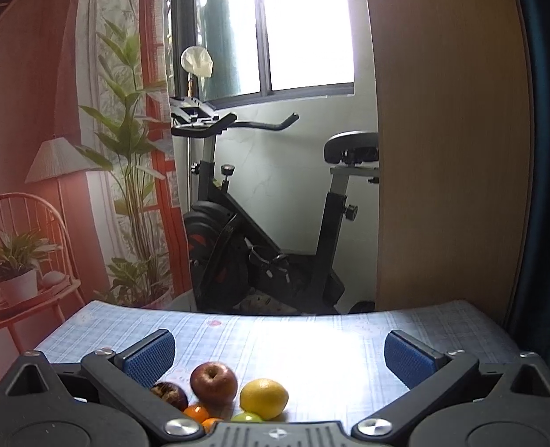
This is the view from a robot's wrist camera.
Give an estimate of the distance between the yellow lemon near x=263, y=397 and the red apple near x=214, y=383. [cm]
7.1 centimetres or so.
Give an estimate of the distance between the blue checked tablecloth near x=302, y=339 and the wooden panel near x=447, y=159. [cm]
43.7 centimetres or so.
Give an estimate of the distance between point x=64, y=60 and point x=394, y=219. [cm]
109.7 centimetres or so.
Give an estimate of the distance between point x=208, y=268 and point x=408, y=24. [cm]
122.5 centimetres or so.
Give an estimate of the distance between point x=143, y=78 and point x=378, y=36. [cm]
90.7 centimetres or so.
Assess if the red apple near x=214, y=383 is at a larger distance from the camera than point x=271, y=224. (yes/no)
no
